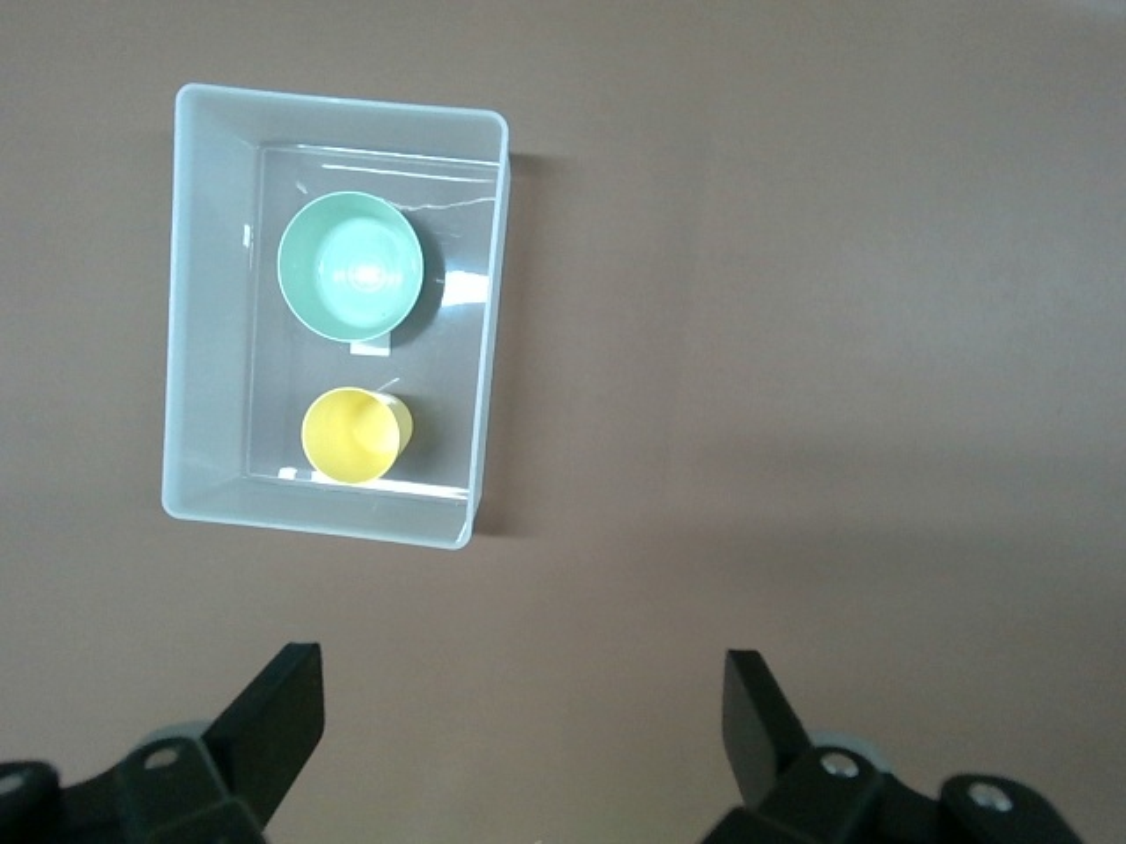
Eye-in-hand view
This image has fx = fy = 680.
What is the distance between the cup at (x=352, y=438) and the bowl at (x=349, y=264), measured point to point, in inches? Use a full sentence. distance from the cup at (x=352, y=438) to the bowl at (x=349, y=264) is roughly 6.0 inches
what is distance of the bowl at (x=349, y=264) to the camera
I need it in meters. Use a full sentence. The depth of the bowl at (x=349, y=264) is 0.593 meters.
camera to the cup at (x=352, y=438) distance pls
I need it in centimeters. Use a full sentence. Along the camera's viewing axis, the cup at (x=352, y=438) is 57.4 centimeters out.
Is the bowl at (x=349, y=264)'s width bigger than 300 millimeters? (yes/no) no
